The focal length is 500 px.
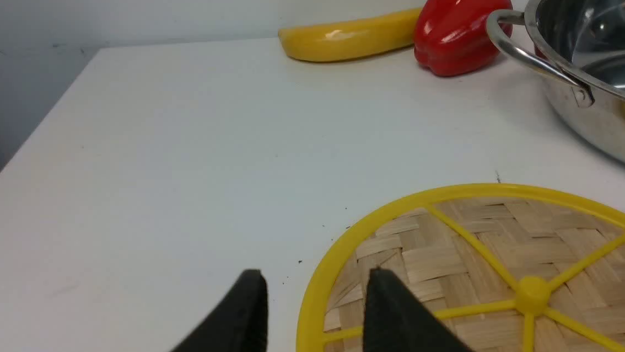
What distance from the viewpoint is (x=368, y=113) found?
0.422m

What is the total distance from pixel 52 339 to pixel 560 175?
0.331 meters

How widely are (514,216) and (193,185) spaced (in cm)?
21.7

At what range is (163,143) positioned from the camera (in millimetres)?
408

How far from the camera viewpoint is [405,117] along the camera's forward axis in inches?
16.30

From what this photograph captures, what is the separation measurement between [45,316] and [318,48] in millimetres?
324

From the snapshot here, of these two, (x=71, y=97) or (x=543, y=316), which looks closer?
(x=543, y=316)

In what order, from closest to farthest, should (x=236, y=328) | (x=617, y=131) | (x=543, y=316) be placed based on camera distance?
(x=236, y=328), (x=543, y=316), (x=617, y=131)

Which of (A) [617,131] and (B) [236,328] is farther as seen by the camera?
(A) [617,131]

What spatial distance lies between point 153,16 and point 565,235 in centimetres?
45.4

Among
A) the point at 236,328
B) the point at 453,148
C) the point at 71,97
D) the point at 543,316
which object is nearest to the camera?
the point at 236,328

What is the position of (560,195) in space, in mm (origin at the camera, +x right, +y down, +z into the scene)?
(153, 12, 310)

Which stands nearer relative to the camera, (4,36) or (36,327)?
(36,327)

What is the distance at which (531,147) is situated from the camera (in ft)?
1.215

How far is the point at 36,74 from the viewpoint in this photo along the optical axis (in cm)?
59.2

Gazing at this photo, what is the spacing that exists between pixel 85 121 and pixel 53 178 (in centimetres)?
7.8

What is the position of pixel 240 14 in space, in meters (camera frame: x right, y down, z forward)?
(-0.077, -0.173, 0.534)

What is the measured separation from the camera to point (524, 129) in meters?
0.388

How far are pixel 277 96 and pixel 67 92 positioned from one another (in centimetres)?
20.7

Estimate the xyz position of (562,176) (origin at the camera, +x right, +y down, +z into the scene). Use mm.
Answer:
(170, 0, 343)

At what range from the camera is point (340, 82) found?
468mm

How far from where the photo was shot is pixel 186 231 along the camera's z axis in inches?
12.87

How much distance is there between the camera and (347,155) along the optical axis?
379 millimetres
